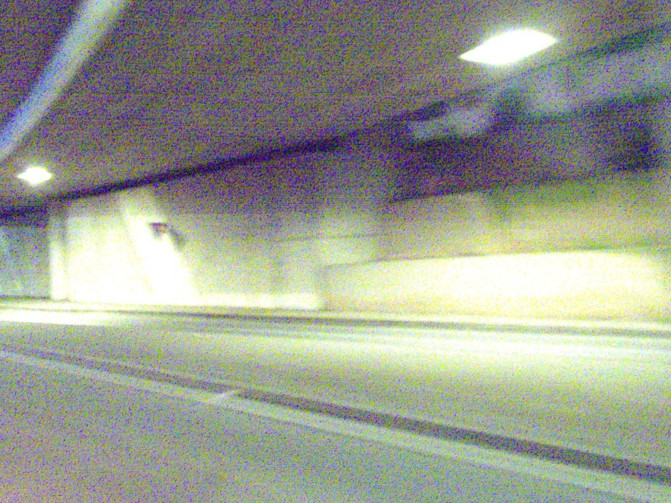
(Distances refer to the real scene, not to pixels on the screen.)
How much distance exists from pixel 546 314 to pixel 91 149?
42.6 feet

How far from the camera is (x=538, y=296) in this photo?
45.7 feet

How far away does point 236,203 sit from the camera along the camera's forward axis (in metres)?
19.9

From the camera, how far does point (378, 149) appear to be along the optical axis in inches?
715

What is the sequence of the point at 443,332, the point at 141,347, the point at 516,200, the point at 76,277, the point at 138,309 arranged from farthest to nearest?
the point at 76,277
the point at 138,309
the point at 516,200
the point at 443,332
the point at 141,347

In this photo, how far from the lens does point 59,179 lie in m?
21.5

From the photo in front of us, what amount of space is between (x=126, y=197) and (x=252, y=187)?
695cm

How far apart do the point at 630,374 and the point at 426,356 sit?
2552mm

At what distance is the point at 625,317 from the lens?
12.9 meters

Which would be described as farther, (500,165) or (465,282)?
(500,165)

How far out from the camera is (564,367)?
7.17 m

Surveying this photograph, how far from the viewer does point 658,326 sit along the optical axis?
1175 centimetres

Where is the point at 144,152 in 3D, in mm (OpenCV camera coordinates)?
(-5881, -2937, 17932)

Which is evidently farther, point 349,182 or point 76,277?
point 76,277

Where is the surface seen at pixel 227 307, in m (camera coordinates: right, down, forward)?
(-3.72, 1.87, 20.22)

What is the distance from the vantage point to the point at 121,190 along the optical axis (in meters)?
25.6

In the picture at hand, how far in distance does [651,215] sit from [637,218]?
286 millimetres

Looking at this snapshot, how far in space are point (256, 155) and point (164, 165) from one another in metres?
3.38

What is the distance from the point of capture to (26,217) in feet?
112

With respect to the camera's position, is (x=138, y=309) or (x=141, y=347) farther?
(x=138, y=309)

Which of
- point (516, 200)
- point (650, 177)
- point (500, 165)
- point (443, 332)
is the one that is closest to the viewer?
point (443, 332)

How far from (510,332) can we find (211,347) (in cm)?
630

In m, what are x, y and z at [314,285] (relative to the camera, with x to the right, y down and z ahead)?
(-0.64, 0.99, 17.97)
